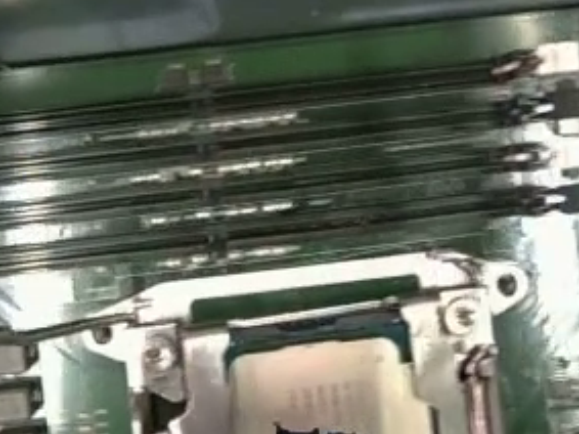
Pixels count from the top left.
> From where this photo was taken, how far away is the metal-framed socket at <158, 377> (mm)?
186
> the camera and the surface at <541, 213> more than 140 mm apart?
yep
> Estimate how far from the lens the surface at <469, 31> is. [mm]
188
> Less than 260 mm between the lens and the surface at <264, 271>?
yep
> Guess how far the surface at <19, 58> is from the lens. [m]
0.19
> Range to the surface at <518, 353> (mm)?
194
